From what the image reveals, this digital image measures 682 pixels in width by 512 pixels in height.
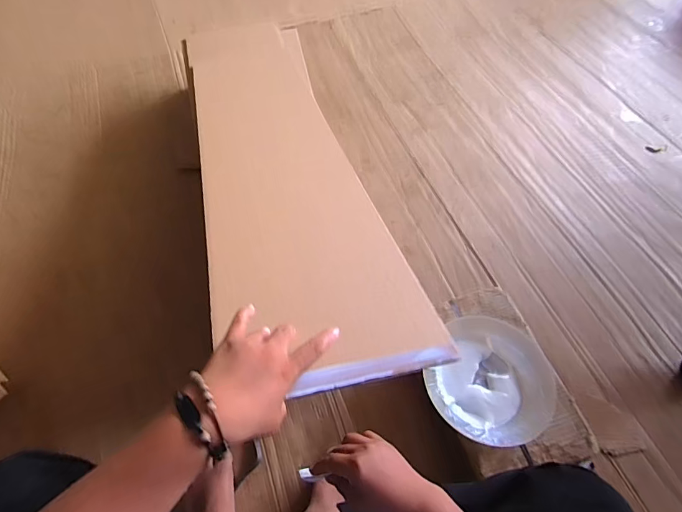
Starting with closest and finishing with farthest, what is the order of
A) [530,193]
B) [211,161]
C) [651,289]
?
[211,161]
[651,289]
[530,193]

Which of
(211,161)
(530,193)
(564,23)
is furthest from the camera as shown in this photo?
(564,23)

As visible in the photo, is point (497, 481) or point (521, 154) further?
point (521, 154)

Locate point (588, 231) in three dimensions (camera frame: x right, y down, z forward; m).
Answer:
(0.576, -0.058, 1.023)

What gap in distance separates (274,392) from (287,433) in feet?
1.449

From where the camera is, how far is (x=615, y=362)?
855 mm

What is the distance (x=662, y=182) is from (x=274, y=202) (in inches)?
40.28

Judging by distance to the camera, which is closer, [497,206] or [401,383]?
[401,383]

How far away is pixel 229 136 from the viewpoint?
2.650 feet

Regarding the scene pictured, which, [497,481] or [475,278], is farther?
[475,278]

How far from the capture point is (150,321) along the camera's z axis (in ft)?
2.767

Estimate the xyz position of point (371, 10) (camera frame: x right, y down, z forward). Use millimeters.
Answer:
(104, -875, 1491)

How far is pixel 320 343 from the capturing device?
41.5 cm

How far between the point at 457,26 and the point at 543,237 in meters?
0.861

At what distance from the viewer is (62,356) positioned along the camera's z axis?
0.794 meters

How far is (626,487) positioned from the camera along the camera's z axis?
28.88 inches

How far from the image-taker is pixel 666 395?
824mm

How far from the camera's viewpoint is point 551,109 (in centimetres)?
123.7

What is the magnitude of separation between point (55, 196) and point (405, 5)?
130.2 centimetres

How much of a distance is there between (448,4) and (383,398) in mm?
1390

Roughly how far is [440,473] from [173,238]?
0.712 meters

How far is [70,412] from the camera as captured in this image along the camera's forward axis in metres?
0.745

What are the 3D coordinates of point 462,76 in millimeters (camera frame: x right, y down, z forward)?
(373, -560, 1331)
